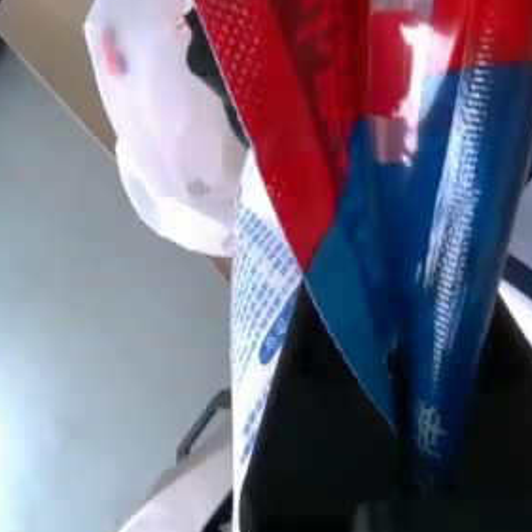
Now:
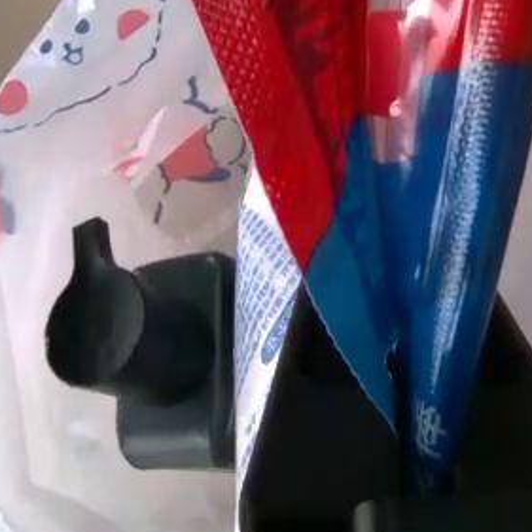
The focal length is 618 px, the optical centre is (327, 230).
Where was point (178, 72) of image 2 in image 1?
out of view
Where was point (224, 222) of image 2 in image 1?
hidden
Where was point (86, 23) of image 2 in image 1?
out of view
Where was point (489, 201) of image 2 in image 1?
on the gripper
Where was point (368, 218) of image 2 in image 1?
on the gripper
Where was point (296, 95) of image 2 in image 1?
on the gripper
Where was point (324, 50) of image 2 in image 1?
on the gripper
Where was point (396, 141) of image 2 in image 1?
on the gripper
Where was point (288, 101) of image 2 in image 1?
on the gripper
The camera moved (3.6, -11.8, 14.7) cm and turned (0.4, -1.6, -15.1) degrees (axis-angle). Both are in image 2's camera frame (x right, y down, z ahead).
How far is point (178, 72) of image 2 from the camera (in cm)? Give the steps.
In image 1: out of view, so can't triangulate
Depth by eye ≈ 23.2 cm
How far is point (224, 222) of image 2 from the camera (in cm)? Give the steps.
In image 1: hidden, so can't triangulate
Depth by eye ≈ 30.3 cm
